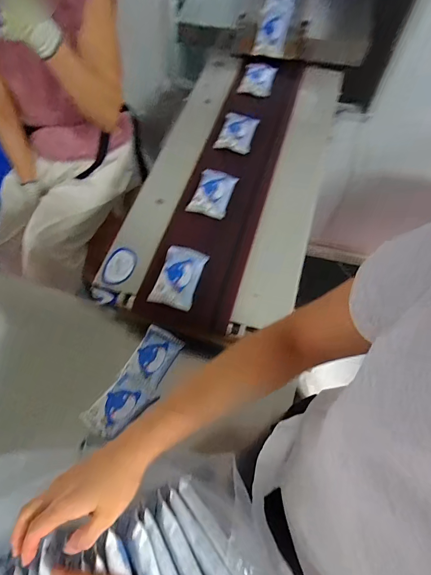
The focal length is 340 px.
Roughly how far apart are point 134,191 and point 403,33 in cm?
93.1

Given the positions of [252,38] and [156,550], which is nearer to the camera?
[156,550]

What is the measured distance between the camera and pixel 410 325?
0.236m

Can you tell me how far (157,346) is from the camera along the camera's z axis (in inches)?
27.73

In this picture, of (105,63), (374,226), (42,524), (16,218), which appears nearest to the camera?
(42,524)

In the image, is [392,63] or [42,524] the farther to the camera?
[392,63]

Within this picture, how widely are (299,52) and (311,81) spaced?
0.100 m

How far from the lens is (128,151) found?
1.127m

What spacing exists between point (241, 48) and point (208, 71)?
12.2 cm

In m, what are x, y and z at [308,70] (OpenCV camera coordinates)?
(0.272, -0.650, 1.254)

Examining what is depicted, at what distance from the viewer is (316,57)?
1242 mm

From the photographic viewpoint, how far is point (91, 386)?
999 millimetres

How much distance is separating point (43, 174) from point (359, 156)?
117.9 cm

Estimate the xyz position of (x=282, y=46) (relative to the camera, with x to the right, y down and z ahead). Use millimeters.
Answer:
(207, -789, 1372)

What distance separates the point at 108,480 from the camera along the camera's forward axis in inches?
11.05

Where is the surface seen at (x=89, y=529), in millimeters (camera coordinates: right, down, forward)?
(-114, 220, 268)

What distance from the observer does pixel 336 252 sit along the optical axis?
1.907 metres

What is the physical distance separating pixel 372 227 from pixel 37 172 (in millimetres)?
1434

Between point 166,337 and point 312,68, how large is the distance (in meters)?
1.016

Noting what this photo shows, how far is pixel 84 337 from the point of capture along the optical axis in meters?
0.979

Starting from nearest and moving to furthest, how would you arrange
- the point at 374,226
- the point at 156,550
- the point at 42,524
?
the point at 42,524
the point at 156,550
the point at 374,226

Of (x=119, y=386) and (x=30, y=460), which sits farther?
(x=119, y=386)

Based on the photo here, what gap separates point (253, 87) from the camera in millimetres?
1174
